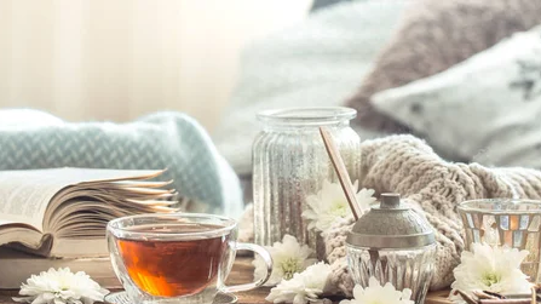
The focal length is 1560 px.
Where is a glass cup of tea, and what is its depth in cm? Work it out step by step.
Position in the image: (177, 258)
Opposite edges: (110, 254), (271, 263)
Size in pixels = sqrt((271 - 110)^2 + (263 - 254)^2) = 161 px
Physical size: about 12.4 cm
Depth = focal length * physical size / size in pixels = 1560 * 12.4 / 161 = 120.1 cm
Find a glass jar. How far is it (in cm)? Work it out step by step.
Position in the image: (297, 168)
Opposite edges: (264, 245), (322, 108)
Size in pixels = sqrt((322 - 264)^2 + (245 - 108)^2) = 149 px
Physical size: about 13.2 cm
Depth = focal length * physical size / size in pixels = 1560 * 13.2 / 149 = 138.2 cm
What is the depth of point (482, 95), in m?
1.82
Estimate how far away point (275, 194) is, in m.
1.39
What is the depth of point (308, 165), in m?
1.37
